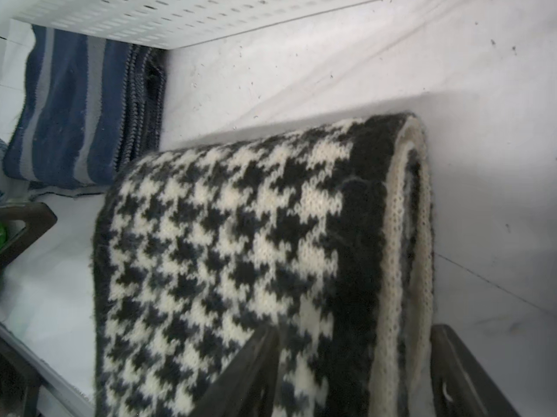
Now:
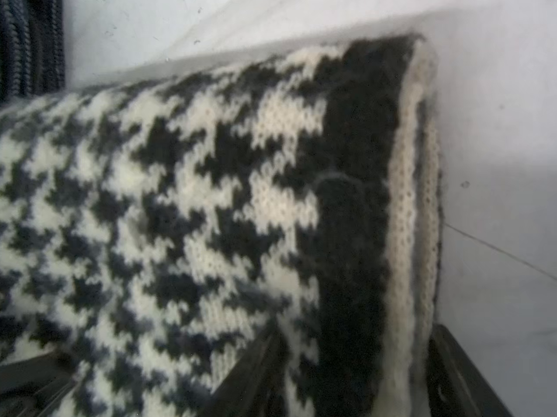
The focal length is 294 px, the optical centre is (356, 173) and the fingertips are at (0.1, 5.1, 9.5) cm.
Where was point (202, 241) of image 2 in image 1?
[264, 235]
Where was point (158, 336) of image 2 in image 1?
[235, 312]
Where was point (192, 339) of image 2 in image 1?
[249, 314]
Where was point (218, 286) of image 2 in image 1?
[265, 272]
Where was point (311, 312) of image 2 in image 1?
[330, 282]
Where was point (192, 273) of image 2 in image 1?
[254, 262]
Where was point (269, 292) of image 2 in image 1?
[298, 273]
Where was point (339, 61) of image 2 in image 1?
[362, 124]
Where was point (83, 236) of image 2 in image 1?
[191, 243]
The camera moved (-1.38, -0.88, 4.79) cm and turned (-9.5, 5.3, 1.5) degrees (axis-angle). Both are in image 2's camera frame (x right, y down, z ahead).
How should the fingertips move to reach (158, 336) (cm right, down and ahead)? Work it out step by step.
Same point in image 1: (235, 312)
Lens distortion: small
With the camera's turn undone = (235, 312) rotated by (9.5, -5.3, -1.5) degrees = (214, 264)
Disparity in y = 264 - 336 = -72 px
Pixels from centre = 264 - 173 = 91 px
Depth = (focal length * move down - pixels from centre * move ahead) / disparity = (294 * (-0.88) - 91 * 4.79) / (-72) = (-258.72 - 435.89) / (-72) = -694.61 / (-72) = 9.6 cm
Right of the camera ~ -6.5 cm
Down from the camera ~ 5.0 cm
Offset = (right, down, depth) - fingertips = (-6.5, 5.0, 9.6) - (0.1, 5.1, 9.5) = (-6.6, -0.1, 0.1) cm
If I closed now, would that point be between the fingertips? no
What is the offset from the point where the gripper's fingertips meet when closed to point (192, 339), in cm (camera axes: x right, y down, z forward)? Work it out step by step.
Same point in image 1: (249, 314)
Lens distortion: small
With the camera's turn undone = (249, 314) rotated by (9.5, -5.3, -1.5) degrees = (228, 265)
Disparity in y = 265 - 339 = -74 px
Pixels from centre = 265 - 173 = 92 px
Depth = (focal length * move down - pixels from centre * move ahead) / disparity = (294 * (-0.88) - 92 * 4.79) / (-74) = (-258.72 - 440.68) / (-74) = -699.4 / (-74) = 9.5 cm
Right of the camera ~ -5.3 cm
Down from the camera ~ 5.0 cm
Offset = (right, down, depth) - fingertips = (-5.3, 5.0, 9.5) - (0.1, 5.1, 9.5) = (-5.4, -0.1, 0.0) cm
If I closed now, would that point be between the fingertips? no
